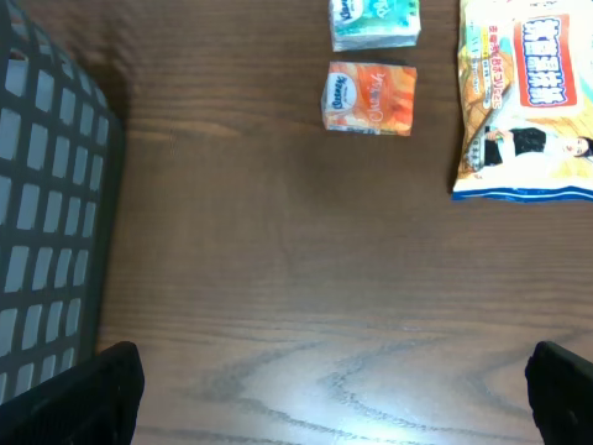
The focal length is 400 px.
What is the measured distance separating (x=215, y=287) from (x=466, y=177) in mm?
226

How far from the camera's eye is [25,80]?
0.236 meters

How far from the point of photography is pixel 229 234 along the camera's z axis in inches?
13.92

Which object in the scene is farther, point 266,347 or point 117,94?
point 117,94

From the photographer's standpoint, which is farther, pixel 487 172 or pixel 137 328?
pixel 137 328

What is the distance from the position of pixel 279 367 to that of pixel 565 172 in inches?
10.78

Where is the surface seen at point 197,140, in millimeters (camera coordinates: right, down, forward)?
(-88, -73, 368)

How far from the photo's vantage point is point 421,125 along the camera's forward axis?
0.342 m

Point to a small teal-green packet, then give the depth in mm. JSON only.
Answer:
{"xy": [373, 22], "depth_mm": 329}

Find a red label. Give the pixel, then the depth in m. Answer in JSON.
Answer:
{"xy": [539, 100], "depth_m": 0.294}

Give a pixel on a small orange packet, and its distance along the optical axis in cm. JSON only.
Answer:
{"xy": [372, 95], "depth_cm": 32.4}

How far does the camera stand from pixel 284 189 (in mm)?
352

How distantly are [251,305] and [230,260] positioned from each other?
0.141 feet

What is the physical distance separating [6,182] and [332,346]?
24.6 centimetres

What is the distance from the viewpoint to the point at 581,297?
0.308 metres

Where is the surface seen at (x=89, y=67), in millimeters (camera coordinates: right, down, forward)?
(-193, -145, 390)

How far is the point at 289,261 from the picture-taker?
1.128ft

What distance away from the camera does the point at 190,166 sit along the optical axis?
0.365 m

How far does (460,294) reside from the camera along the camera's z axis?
0.322 metres

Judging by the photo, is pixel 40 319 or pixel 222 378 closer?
pixel 40 319
